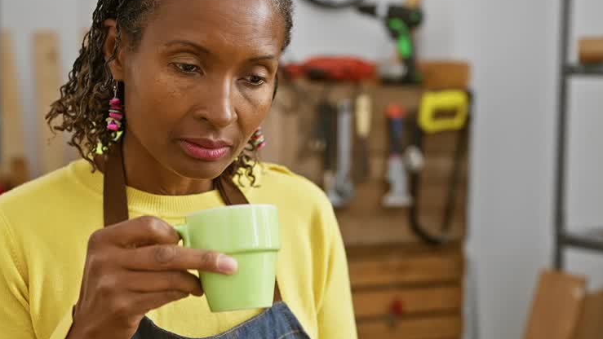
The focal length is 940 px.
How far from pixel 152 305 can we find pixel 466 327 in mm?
2765

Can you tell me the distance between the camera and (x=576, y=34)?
3186mm

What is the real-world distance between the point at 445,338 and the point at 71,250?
7.21 ft

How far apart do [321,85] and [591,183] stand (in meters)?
0.96

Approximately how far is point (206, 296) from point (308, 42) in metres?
2.65

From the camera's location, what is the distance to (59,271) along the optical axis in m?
1.04

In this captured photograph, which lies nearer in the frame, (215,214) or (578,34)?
(215,214)

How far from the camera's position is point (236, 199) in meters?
1.18

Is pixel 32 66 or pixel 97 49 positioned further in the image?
pixel 32 66

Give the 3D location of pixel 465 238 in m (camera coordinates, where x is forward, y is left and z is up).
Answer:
(3.10, -0.54, -0.23)

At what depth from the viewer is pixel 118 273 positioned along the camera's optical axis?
766mm

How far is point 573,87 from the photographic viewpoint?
10.4 feet

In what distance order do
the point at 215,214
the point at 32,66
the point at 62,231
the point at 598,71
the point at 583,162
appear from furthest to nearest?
1. the point at 32,66
2. the point at 583,162
3. the point at 598,71
4. the point at 62,231
5. the point at 215,214

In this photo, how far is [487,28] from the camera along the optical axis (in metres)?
3.36

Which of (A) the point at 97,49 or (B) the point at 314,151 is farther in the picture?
(B) the point at 314,151

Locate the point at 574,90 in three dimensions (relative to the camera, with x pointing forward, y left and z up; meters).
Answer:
(3.15, -0.91, 0.26)

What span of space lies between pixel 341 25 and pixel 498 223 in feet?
3.00

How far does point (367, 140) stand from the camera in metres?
2.96

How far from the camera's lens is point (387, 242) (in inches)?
118

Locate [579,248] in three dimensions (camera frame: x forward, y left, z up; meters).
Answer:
(2.80, -0.83, -0.24)

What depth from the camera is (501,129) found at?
3380mm

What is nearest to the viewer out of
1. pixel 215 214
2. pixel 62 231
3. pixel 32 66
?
pixel 215 214

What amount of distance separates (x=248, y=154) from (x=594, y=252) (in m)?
2.08
